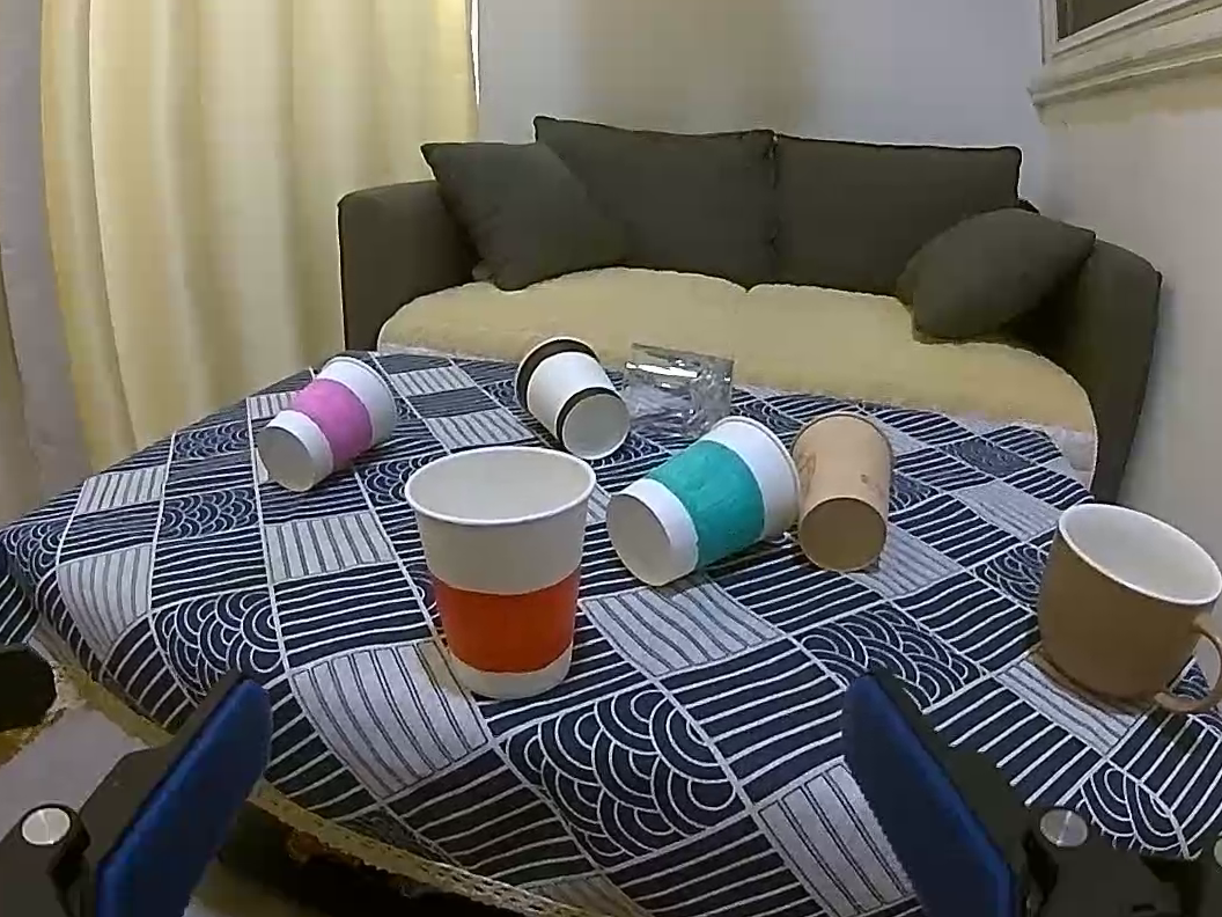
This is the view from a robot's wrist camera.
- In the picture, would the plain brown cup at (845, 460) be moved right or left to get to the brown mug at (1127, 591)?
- right
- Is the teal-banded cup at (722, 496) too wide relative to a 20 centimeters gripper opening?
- no
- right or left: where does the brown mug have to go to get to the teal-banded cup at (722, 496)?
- left
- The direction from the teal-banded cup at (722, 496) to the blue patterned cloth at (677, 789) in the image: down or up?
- down
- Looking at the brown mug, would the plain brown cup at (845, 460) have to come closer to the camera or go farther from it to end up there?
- closer
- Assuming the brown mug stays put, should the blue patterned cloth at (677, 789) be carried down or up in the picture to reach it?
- up
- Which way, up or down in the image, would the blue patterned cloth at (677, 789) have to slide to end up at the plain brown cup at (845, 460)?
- up
